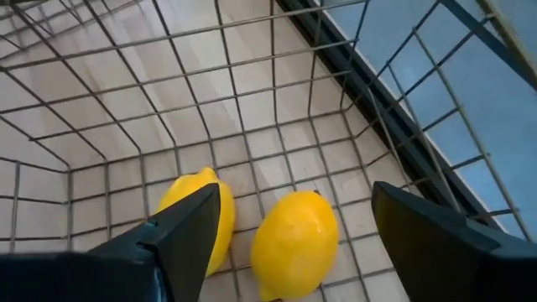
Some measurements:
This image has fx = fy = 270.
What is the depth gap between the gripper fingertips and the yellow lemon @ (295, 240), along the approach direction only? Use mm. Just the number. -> 19
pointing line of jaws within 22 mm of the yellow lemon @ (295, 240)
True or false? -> False
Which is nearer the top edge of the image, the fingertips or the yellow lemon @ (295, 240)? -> The fingertips
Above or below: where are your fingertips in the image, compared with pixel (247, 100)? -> Below
